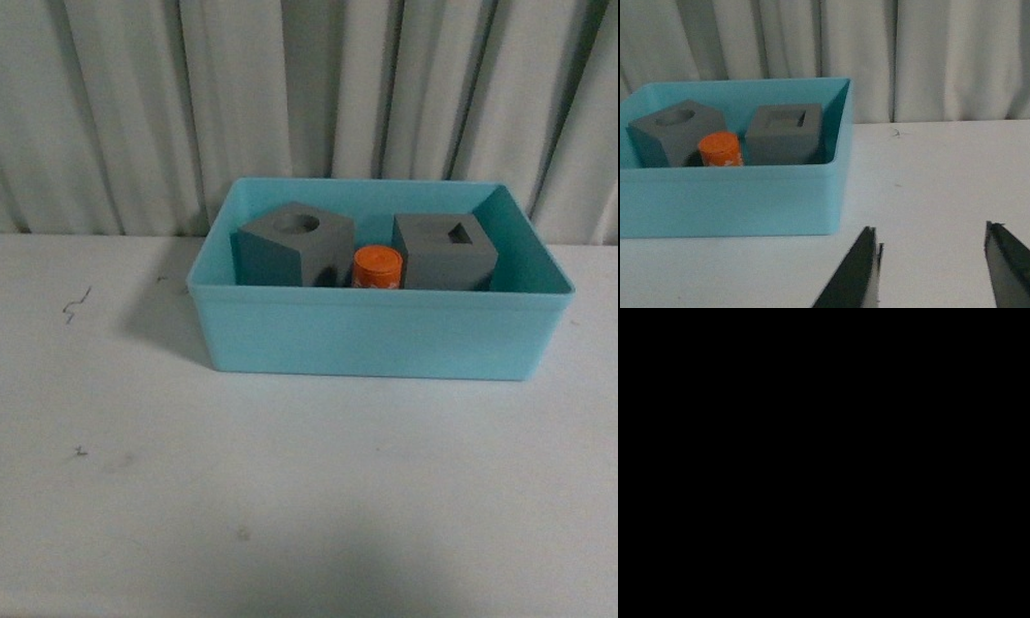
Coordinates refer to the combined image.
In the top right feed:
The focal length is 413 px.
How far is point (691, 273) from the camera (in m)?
0.431
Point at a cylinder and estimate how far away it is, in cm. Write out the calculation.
Position in the image: (720, 150)
Edges: (699, 148), (740, 148)
Size in the image = 740 − 699 = 41 px
Real size ≈ 4.7 cm
Depth = focal length × real size ÷ size in the image = 413 × 4.7 ÷ 41 = 47.3 cm
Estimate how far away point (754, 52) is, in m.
0.632
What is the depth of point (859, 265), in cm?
8.3
